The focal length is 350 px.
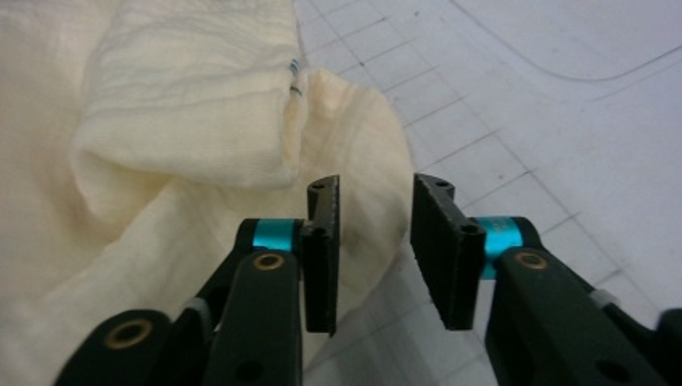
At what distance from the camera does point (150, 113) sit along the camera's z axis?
0.352 feet

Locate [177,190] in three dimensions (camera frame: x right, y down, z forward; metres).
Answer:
(-0.051, -0.001, 0.109)

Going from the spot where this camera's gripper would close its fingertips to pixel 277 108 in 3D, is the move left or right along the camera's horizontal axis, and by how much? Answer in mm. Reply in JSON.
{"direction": "left", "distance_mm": 27}

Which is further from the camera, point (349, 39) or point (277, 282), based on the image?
point (349, 39)

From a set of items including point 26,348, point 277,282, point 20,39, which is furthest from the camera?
point 20,39

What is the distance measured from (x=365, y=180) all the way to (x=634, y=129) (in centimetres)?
10.0

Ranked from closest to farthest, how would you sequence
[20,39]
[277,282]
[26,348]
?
[277,282] → [26,348] → [20,39]

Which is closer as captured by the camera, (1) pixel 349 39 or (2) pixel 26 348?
(2) pixel 26 348

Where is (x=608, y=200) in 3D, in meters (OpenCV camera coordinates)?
(0.087, 0.002, 0.112)

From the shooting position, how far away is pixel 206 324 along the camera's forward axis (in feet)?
0.205

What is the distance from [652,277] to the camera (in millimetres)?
101

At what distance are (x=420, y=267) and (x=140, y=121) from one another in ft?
0.309

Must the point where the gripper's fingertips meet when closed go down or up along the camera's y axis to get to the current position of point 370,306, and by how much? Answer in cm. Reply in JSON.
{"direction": "down", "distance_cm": 2.8}

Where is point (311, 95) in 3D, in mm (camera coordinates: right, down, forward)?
(-10, -34, 124)

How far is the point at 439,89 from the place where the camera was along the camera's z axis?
140 mm

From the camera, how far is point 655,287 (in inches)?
3.92

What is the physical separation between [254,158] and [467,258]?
0.062 metres

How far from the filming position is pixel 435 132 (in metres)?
0.131

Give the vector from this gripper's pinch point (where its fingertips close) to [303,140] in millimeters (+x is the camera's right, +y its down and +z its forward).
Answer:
(-21, -24, 5)

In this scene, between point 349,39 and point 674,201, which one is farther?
point 349,39

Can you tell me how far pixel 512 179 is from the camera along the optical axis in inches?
4.70

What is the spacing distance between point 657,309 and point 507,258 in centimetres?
6.6

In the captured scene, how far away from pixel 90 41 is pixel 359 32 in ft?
0.450

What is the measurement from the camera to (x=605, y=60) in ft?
0.452

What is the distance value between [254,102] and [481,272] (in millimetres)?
77

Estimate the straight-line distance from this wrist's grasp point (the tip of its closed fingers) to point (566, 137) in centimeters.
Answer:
7.8

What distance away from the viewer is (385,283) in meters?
0.109
